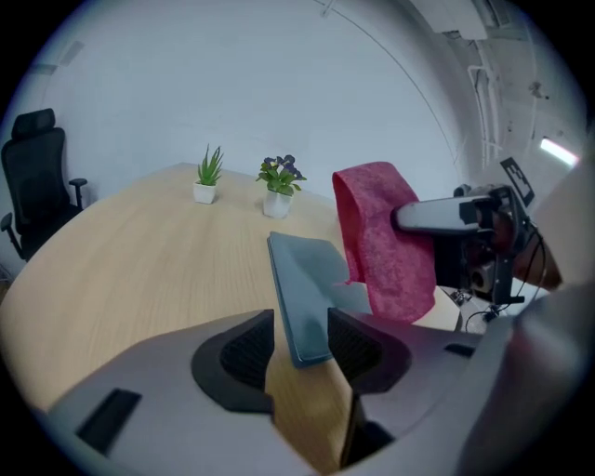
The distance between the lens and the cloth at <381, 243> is 0.111 meters.
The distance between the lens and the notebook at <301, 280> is 0.194 meters.
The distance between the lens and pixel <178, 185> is 0.336 meters.
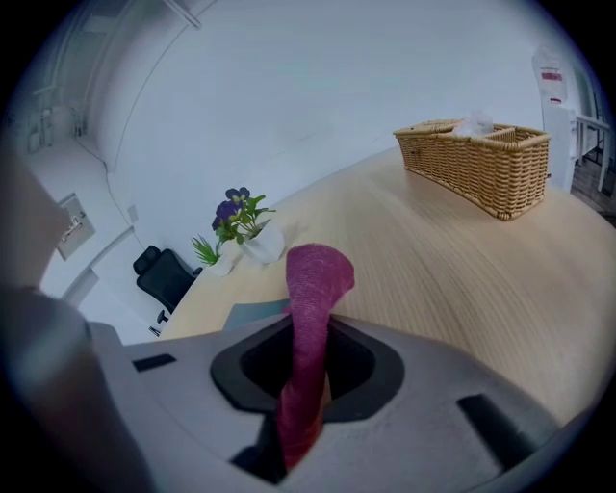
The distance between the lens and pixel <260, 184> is 0.806 meters.
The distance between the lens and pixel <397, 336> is 0.059 meters.
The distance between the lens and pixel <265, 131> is 0.631 meters.
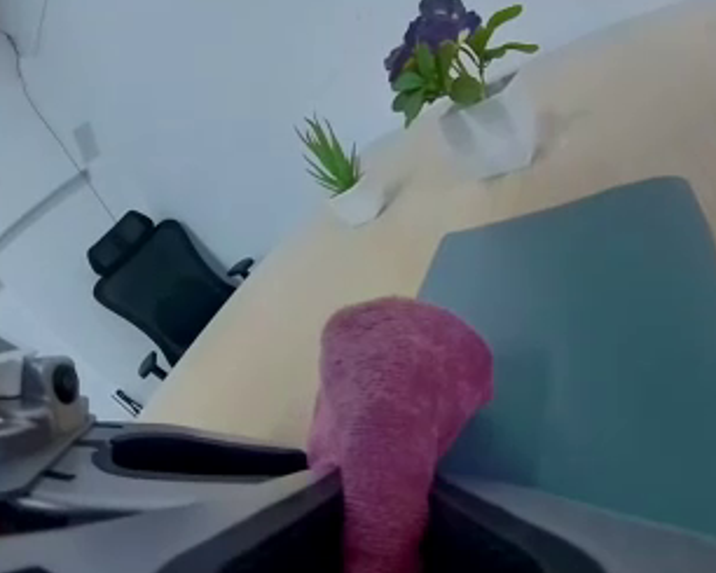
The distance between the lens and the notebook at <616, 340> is 0.109 meters.
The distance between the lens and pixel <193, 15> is 0.920 meters.
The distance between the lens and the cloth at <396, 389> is 0.097 meters.
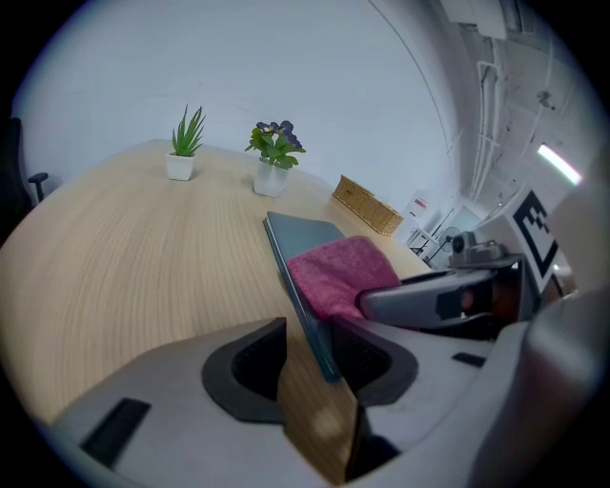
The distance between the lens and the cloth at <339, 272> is 0.117 meters.
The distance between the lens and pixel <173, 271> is 0.101 meters.
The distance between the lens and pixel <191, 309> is 0.087 meters.
